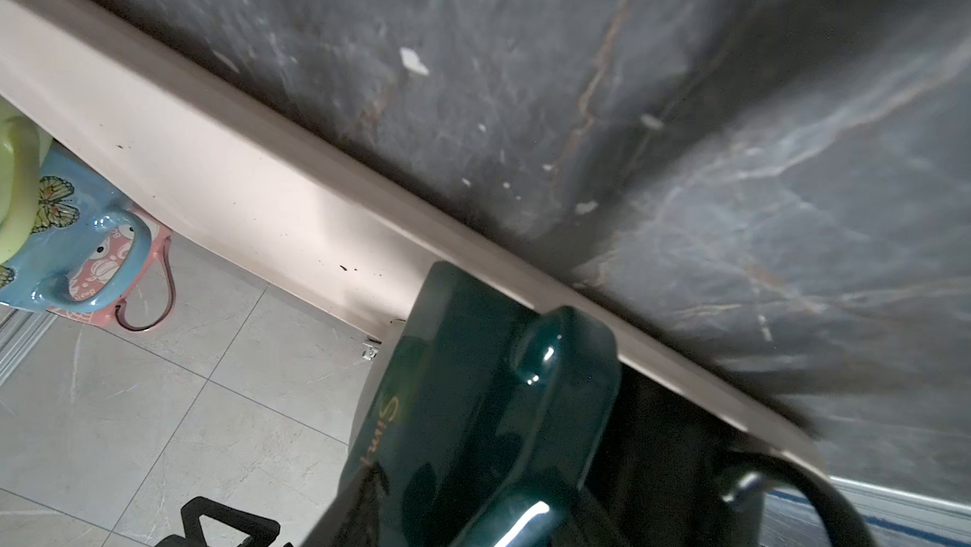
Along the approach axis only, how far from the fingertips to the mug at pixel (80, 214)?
8.9 in.
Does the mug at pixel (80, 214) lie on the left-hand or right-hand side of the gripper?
Left.
